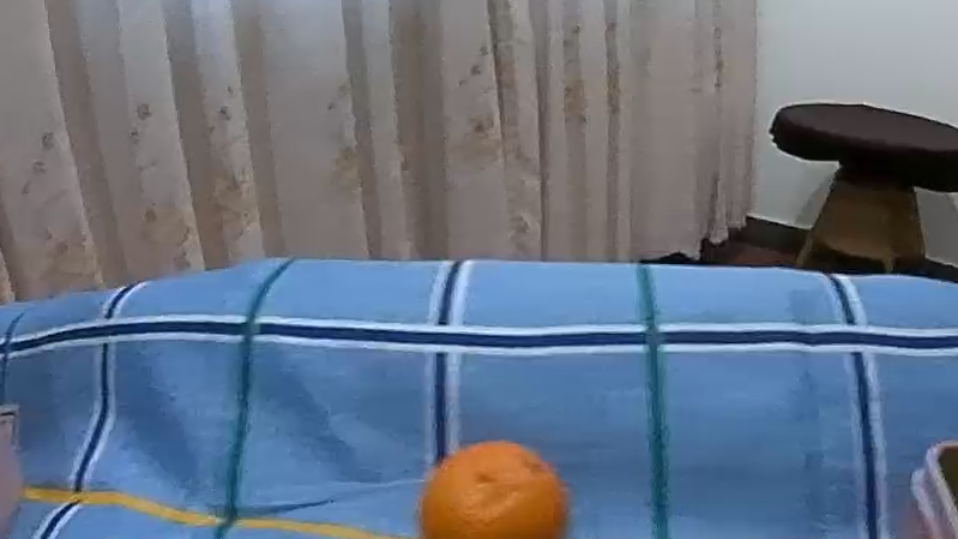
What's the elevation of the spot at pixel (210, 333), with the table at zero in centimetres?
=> 4.7cm
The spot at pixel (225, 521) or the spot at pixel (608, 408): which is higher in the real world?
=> the spot at pixel (608, 408)
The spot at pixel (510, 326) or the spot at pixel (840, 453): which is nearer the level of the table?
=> the spot at pixel (840, 453)
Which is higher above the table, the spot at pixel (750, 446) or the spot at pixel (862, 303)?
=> the spot at pixel (862, 303)
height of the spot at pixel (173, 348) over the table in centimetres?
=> 4.1cm
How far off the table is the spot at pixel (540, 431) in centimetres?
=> 2.6cm
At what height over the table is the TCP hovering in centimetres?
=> 8.4cm
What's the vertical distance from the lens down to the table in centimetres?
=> 17.6cm
